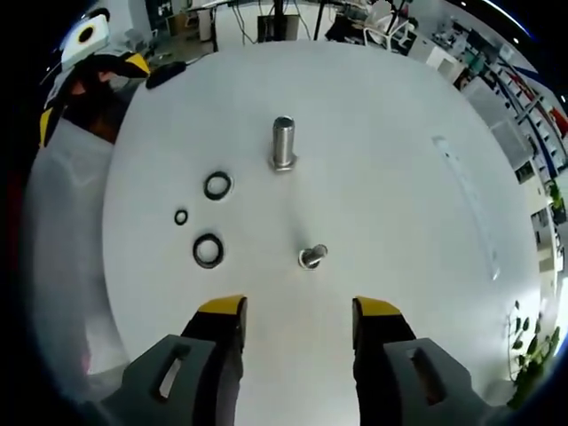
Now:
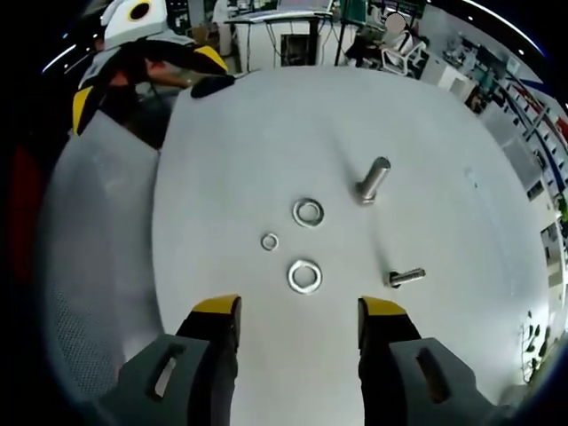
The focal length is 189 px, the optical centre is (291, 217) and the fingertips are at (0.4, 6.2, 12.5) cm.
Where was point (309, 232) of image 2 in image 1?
[216, 205]
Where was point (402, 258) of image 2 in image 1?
[321, 233]
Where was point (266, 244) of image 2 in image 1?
[179, 219]
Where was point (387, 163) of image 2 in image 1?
[288, 121]
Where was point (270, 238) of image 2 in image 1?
[182, 214]
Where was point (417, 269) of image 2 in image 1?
[318, 245]
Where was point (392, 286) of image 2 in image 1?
[308, 266]
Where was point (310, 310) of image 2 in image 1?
[215, 284]
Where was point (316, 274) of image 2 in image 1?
[220, 248]
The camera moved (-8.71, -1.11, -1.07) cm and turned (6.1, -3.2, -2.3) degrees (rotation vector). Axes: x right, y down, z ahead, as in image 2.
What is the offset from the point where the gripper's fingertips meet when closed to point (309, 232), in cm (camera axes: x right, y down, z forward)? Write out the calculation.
Match in image 1: (216, 205)
Lens distortion: small
Without the rotation = (216, 205) rotated by (-6.1, 3.2, 2.3) degrees = (228, 222)
Shift in x = 228 - 309 = -81 px
Pixels from centre = 228 - 291 = -63 px
Depth = (focal length * move right - pixels from centre * move ahead) / shift = (189 * (-8.71) - (-63) * (-1.07)) / (-81) = (-1646.19 - 67.41) / (-81) = -1713.6 / (-81) = 21.2 cm
Right of the camera = (x - centre x) * depth / focal length = (309 - 291) * 21.2 / 189 = 2.0 cm
Down from the camera = (y - centre y) * depth / focal length = (232 - 217) * 21.2 / 189 = 1.7 cm
From the fingertips = (right, down, depth) - fingertips = (2.0, 1.7, 21.2) - (0.4, 6.2, 12.5) = (1.6, -4.5, 8.7) cm
Between the fingers? no
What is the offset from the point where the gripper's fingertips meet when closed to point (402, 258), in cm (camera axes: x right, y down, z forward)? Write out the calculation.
Match in image 1: (321, 233)
Lens distortion: too large to triangulate
Estimated depth ≈ 19.2 cm
Right of the camera ≈ 13.1 cm
Down from the camera ≈ 4.9 cm
From the fingertips = (right, down, depth) - fingertips = (13.1, 4.9, 19.2) - (0.4, 6.2, 12.5) = (12.7, -1.3, 6.7) cm
Between the fingers? no
